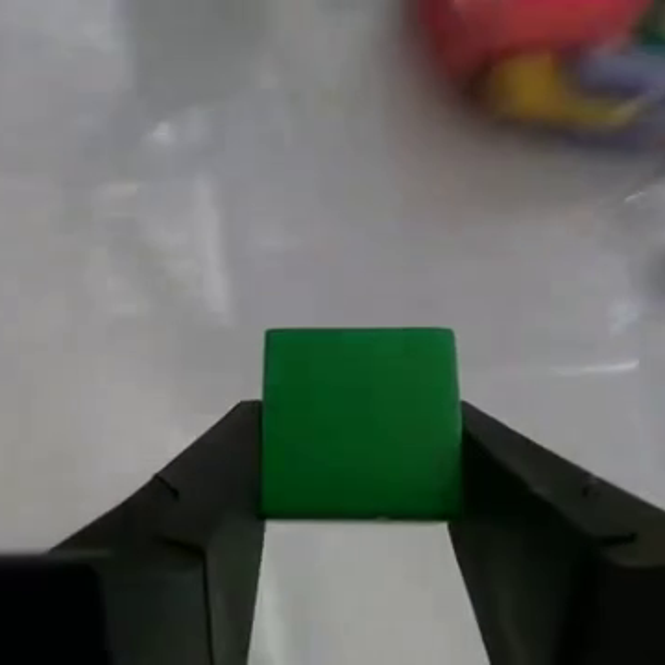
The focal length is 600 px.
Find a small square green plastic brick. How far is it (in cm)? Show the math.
Position in the image: (361, 442)
Edge pixels: (263, 424), (460, 424)
Apparent size = 460 - 263 = 197 px
Real size ≈ 3.0 cm
Distance from the camera = focal length * real size / apparent size = 600 * 3.0 / 197 = 9.1 cm
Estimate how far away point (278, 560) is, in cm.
18.0
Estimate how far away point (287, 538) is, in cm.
18.4
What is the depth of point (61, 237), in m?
0.21
